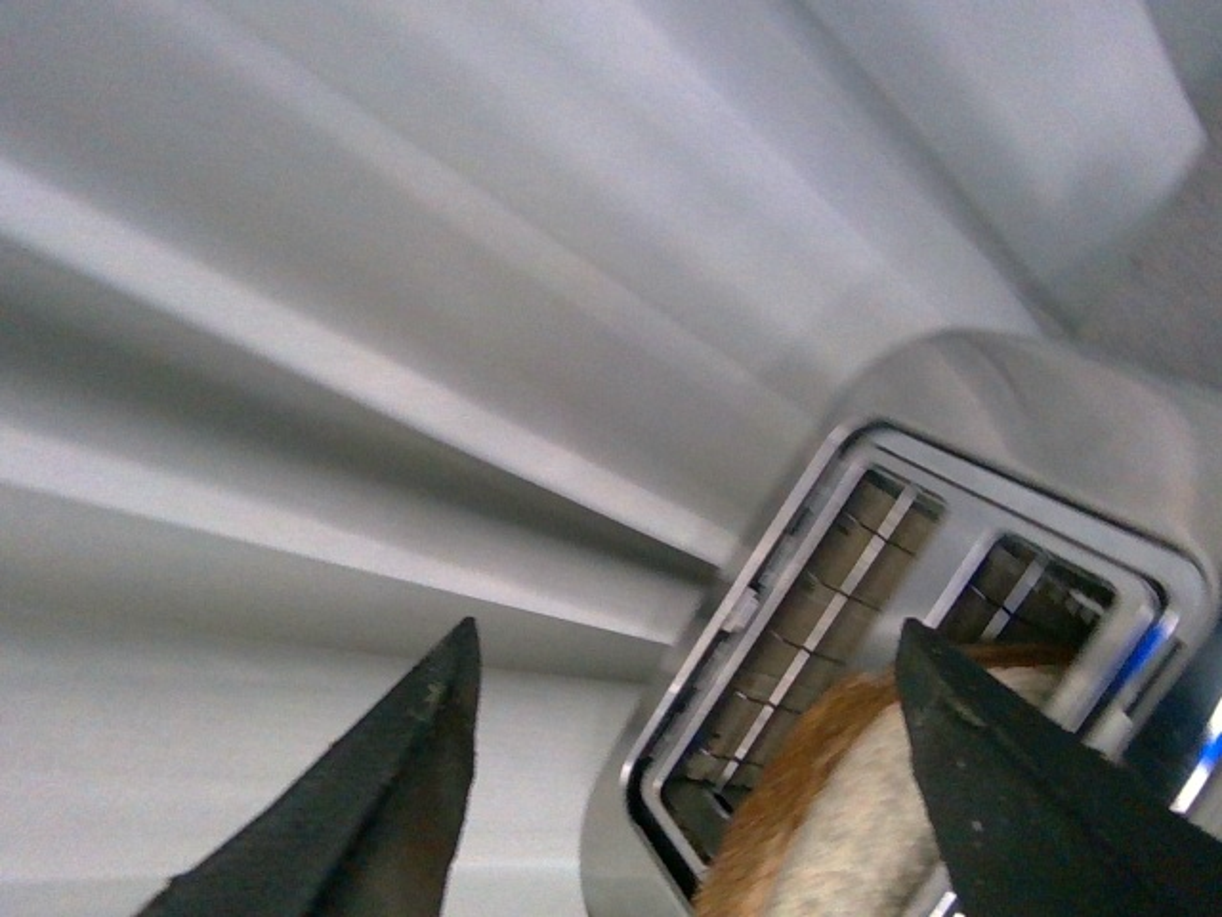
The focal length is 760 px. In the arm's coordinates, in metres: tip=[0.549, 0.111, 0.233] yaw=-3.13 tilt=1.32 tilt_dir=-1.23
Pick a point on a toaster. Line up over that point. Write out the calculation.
Toaster: at (917, 572)
Going straight down, the gripper lands at: (1116, 799)
Error right in the image ≈ -0.031 m
Error up in the image ≈ 0.069 m
Image right, in the arm's axes = (cos(yaw), sin(yaw)) = (cos(-3.13), sin(-3.13)) = (-1.000, -0.012)
Image up, in the arm's axes = (-sin(yaw), cos(yaw)) = (0.012, -1.000)
Move = error right × image right + error up × image up = -0.031 × (-1.000, -0.012) + 0.069 × (0.012, -1.000) = (0.032, -0.069) m
Goal = tip + move = (0.549, 0.111) + (0.032, -0.069) = (0.581, 0.042) m
Length of the move = √(0.032² + (-0.069)²) = 0.076 m
Lined up before moving (within 0.02 m)? 0.076 ≥ 0.02, so no
